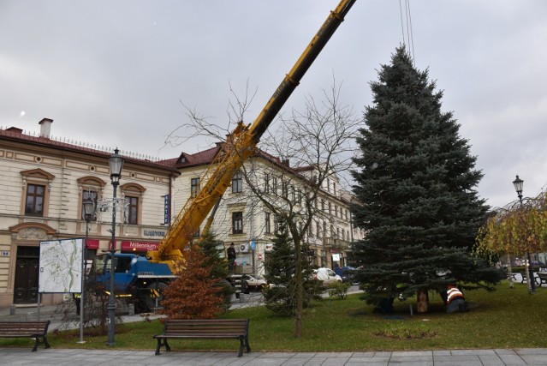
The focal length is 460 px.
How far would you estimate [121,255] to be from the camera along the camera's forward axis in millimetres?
20619

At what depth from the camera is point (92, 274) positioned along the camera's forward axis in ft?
47.9

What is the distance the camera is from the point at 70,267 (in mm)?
12859

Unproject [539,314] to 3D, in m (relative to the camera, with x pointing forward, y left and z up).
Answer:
(13.14, -7.65, -3.76)

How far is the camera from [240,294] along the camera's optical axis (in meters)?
27.3

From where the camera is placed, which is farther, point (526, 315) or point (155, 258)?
point (155, 258)

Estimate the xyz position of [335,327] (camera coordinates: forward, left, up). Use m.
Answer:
(13.08, -1.79, -4.11)

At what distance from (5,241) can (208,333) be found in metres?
20.5

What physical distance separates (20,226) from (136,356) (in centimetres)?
1943

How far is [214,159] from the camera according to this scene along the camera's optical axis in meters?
17.2

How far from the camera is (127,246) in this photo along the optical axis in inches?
1204

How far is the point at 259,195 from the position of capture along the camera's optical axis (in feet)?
37.6

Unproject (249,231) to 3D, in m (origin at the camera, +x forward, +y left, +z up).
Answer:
(42.94, 2.25, -4.58)

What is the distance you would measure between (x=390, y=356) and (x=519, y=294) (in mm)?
13151

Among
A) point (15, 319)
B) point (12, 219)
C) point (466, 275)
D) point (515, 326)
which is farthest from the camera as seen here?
point (12, 219)

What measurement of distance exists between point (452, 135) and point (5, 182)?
2388cm

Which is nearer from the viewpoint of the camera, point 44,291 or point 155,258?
point 44,291

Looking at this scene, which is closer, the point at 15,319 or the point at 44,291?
the point at 44,291

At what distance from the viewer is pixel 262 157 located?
13.7 meters

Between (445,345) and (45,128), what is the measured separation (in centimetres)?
3003

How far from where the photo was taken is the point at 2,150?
26263 millimetres

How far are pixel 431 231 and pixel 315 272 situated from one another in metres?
4.62

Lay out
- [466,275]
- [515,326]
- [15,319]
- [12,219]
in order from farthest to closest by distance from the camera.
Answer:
[12,219] > [15,319] > [466,275] > [515,326]
